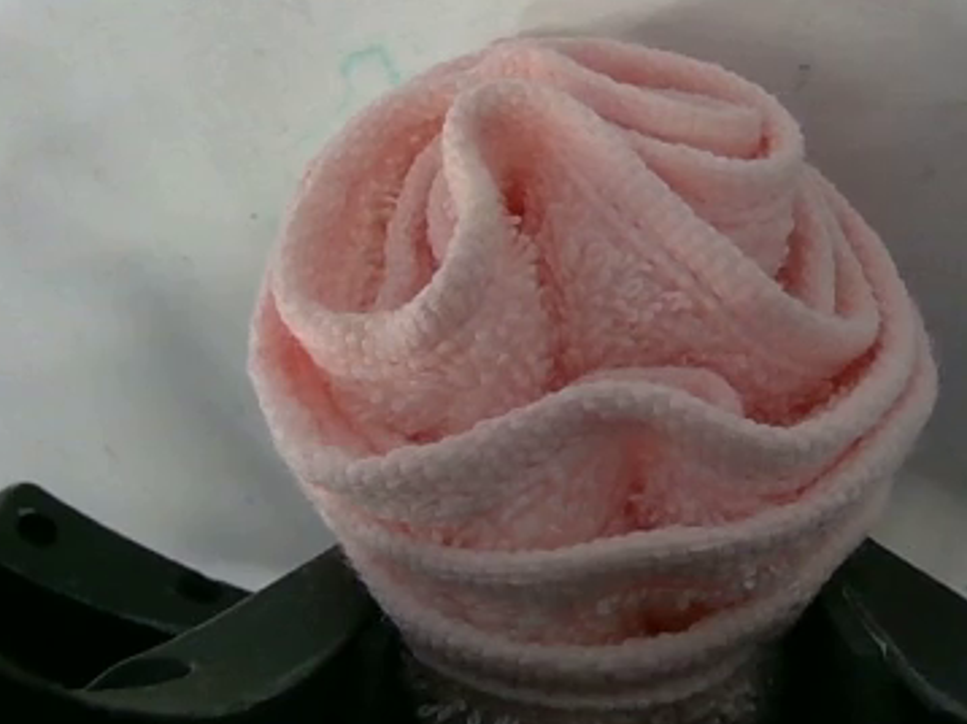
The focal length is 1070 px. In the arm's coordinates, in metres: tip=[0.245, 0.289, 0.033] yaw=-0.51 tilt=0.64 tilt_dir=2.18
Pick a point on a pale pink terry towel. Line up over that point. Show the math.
Pale pink terry towel: at (590, 360)
Where the gripper would land: (706, 388)
Offset right in the image ~ 0.017 m, ignoring height (the point only appears left of the landing spot because of the viewpoint)
Offset up in the image ~ 0.045 m
Image right, in the arm's axes = (cos(yaw), sin(yaw)) = (cos(-0.51), sin(-0.51)) = (0.873, -0.488)
Image up, in the arm's axes = (-sin(yaw), cos(yaw)) = (0.488, 0.873)
Move = offset right * image right + offset up * image up = 0.017 * (0.873, -0.488) + 0.045 * (0.488, 0.873) = (0.037, 0.031) m
Goal = tip + move = (0.245, 0.289) + (0.037, 0.031) = (0.282, 0.320) m
Distance to move = sqrt(0.037**2 + 0.031**2) = 0.048 m
Lined up to begin with (within 0.02 m)? 0.048 >= 0.02, so no
